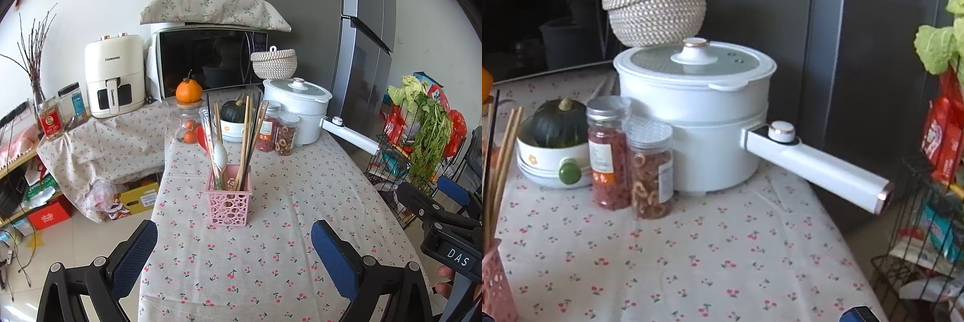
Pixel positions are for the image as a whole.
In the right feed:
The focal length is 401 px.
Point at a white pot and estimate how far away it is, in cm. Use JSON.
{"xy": [696, 113], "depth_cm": 50.2}
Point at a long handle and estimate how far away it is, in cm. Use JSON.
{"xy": [817, 164], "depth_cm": 46.5}
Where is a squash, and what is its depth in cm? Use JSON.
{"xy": [558, 123], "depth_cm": 57.4}
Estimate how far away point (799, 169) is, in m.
0.48
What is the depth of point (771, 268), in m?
0.46
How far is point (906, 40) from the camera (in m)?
0.74
